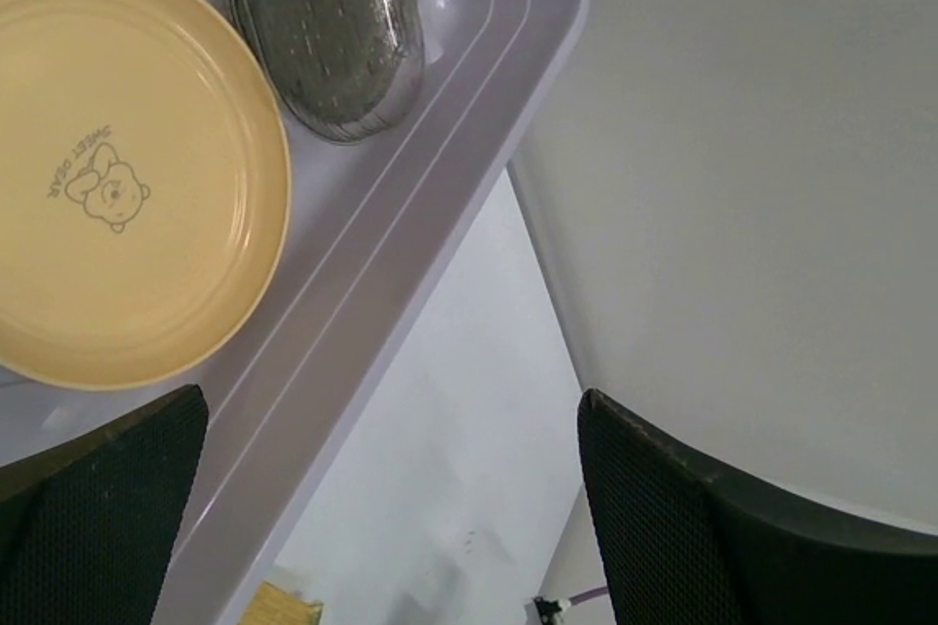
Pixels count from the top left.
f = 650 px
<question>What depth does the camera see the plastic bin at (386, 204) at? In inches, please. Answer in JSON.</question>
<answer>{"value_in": 16}</answer>
